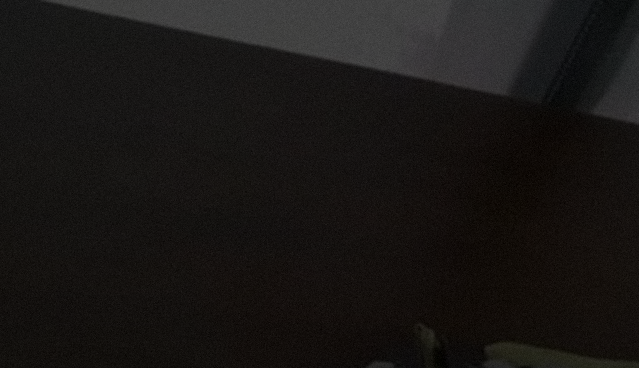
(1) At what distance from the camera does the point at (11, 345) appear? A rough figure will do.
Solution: Maybe 21 cm.
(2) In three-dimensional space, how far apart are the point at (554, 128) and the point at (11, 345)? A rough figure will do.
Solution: Approximately 28 cm.
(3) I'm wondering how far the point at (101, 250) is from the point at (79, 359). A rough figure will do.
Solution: Best guess: 4 cm.
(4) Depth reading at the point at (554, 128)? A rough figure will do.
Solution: Estimated at 34 cm.
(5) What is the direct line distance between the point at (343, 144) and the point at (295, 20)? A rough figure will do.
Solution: Roughly 26 cm in a straight line.
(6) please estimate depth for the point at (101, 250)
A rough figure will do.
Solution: Depth: 23 cm.
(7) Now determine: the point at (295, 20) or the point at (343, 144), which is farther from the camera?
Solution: The point at (295, 20) sits farther back.
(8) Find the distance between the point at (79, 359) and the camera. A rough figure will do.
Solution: Looks like 20 cm.
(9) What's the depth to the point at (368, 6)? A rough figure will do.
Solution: Estimated at 52 cm.
